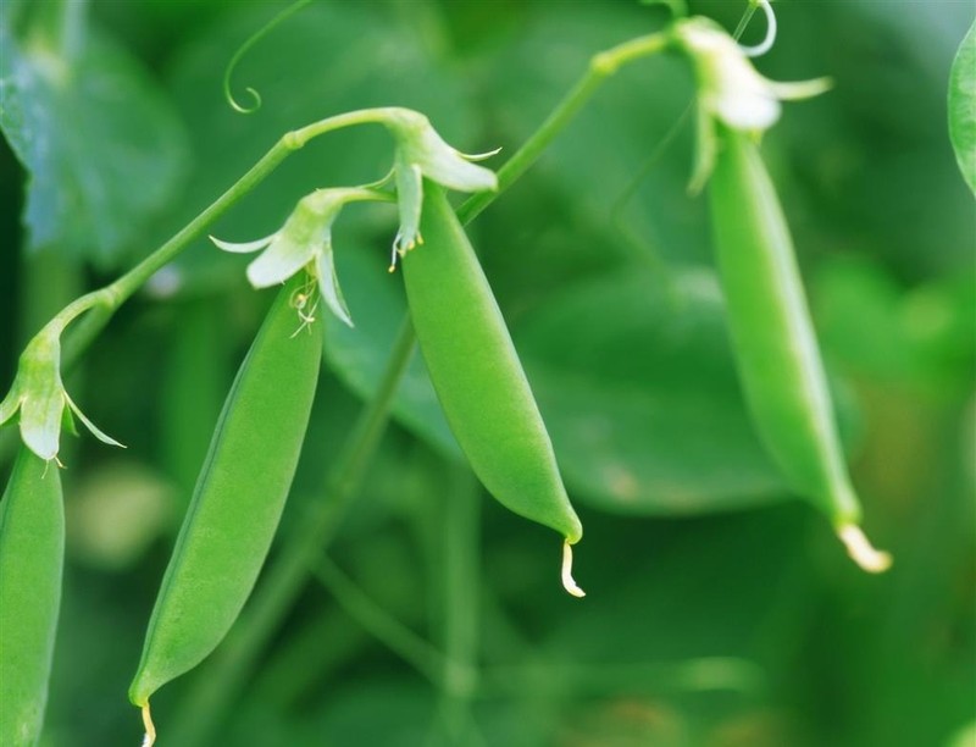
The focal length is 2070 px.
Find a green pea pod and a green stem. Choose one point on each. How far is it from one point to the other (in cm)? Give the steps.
Green pea pod: pixel (236, 497), depth ~ 30.6 cm
Green stem: pixel (189, 233), depth ~ 30.4 cm
Gap across the image ~ 3.9 cm
Depth gap = 30.6 - 30.4 = 0.2 cm
Total distance = sqrt(gap across the image**2 + depth gap**2) = sqrt(3.9**2 + 0.2**2) = 3.9 cm
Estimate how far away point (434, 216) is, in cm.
29.9
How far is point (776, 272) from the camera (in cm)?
30.4
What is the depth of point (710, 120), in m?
0.289
